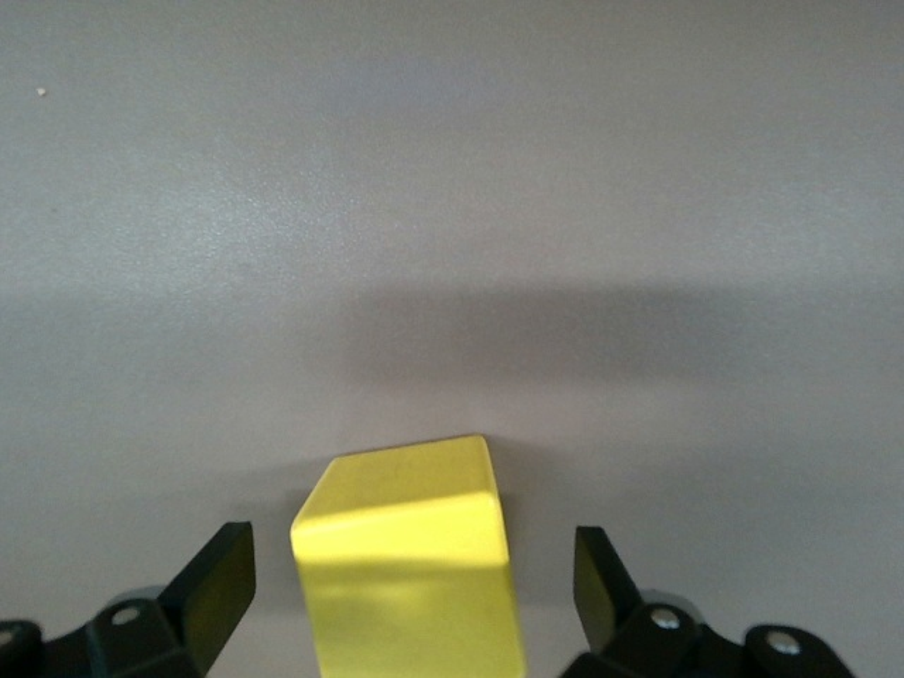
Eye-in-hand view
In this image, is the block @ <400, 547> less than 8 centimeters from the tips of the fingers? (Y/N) Y
